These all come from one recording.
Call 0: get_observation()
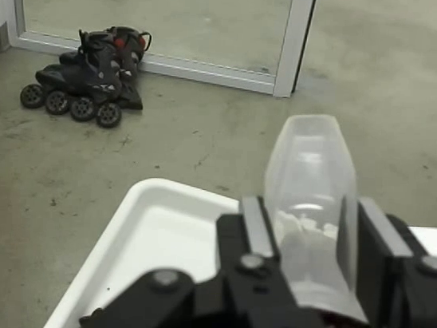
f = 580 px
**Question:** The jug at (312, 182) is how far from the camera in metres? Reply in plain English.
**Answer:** Maybe 0.17 metres.

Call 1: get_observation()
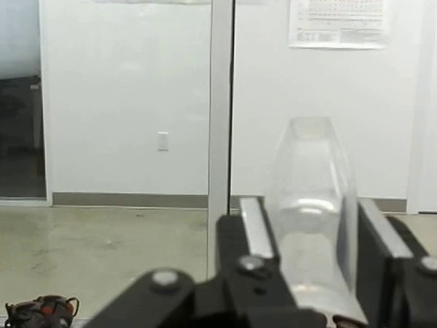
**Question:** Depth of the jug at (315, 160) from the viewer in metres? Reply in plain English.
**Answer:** I'd estimate 0.18 metres.

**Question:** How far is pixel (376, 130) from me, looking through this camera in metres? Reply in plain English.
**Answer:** Around 3.24 metres.

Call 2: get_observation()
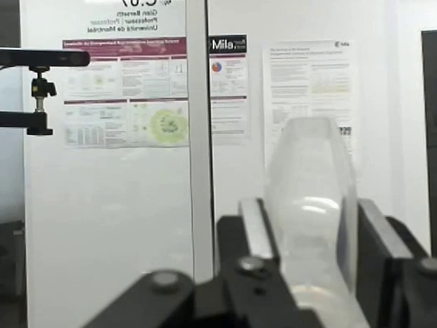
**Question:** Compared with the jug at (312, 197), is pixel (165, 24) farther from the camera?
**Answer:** Yes.

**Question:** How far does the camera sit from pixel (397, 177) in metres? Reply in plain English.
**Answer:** 2.96 metres or so.

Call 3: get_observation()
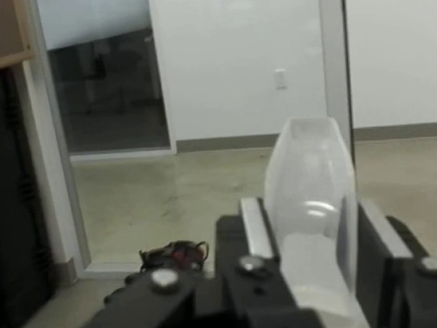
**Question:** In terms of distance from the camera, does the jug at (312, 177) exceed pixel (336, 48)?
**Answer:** No.

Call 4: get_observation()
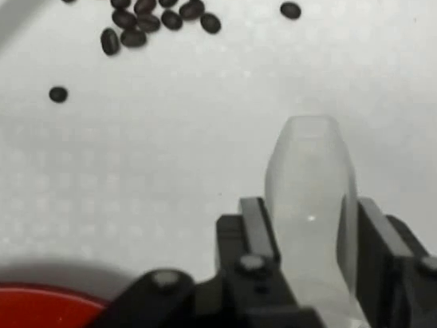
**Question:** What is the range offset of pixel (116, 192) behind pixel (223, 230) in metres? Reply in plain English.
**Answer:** Looks like 0.13 metres.

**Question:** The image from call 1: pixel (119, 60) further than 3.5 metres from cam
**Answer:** No.

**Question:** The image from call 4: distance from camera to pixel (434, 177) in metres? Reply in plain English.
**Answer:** That's 0.28 metres.

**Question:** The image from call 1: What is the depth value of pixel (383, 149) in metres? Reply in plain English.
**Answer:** Looks like 3.27 metres.

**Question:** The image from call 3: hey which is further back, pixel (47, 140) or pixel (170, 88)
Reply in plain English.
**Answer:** Looks like pixel (170, 88).

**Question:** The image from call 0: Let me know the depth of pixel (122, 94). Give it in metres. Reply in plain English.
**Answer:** The camera is 2.12 metres from pixel (122, 94).

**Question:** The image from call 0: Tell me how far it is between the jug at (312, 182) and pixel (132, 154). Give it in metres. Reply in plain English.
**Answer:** Straight line: 1.81 metres.

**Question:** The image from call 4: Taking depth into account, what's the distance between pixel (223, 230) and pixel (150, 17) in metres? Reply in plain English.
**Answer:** roughly 0.16 metres

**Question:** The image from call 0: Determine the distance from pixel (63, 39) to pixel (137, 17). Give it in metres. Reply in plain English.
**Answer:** Approximately 0.39 metres.

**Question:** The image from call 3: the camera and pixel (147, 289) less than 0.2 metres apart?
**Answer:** Yes.

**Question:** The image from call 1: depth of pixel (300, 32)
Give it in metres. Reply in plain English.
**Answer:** I'd say 3.12 metres.

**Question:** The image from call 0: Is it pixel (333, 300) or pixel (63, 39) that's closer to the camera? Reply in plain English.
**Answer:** Pixel (333, 300) sits closer.

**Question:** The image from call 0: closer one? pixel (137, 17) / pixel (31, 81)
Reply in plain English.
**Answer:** The nearer one is pixel (31, 81).

